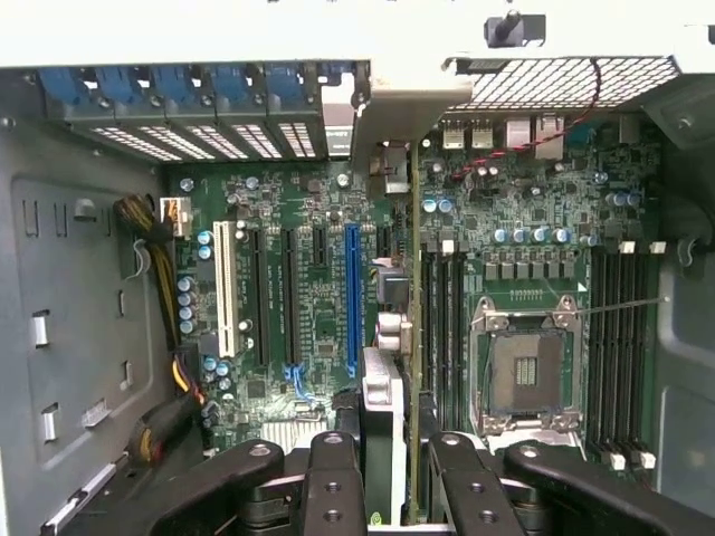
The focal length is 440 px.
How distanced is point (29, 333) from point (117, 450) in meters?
0.09

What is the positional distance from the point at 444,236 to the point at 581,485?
0.21 m

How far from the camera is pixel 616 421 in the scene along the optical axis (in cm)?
30.2

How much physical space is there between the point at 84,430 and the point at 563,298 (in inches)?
11.18

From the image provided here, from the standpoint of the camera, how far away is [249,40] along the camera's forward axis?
132mm

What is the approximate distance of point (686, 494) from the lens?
279mm

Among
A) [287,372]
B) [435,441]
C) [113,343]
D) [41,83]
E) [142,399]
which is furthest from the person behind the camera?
[287,372]

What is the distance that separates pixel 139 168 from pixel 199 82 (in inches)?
4.10

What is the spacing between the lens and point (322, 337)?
0.29 metres

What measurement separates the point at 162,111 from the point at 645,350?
1.055ft

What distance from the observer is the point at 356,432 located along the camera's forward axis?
12.3cm

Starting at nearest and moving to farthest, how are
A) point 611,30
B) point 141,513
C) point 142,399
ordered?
point 141,513 → point 611,30 → point 142,399

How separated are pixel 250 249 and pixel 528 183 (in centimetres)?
18.6

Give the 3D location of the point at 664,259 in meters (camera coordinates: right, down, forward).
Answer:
(0.206, -0.009, 0.291)

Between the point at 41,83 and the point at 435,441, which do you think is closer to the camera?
the point at 435,441

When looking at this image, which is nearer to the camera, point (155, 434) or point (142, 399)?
point (155, 434)

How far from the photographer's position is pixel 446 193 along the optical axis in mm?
287

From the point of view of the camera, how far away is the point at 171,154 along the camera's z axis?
0.25 meters

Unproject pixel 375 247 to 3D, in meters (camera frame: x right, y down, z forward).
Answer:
(0.013, -0.017, 0.286)

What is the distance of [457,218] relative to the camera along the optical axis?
0.29m

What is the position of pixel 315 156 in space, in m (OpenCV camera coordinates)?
(-0.025, -0.072, 0.271)

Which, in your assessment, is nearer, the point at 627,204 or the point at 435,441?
the point at 435,441

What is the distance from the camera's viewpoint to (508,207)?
28.9cm
